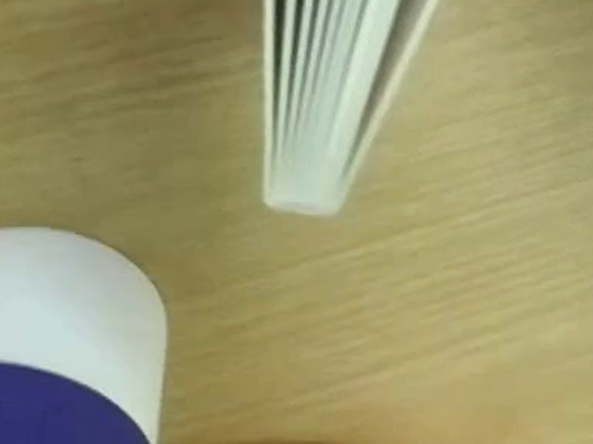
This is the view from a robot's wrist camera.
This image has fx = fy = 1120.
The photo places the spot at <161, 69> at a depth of 29.7 centimetres.
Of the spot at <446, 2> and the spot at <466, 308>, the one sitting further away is the spot at <466, 308>.
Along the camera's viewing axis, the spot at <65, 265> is 31.7 centimetres out.
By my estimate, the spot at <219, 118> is 30.4 centimetres from the camera.
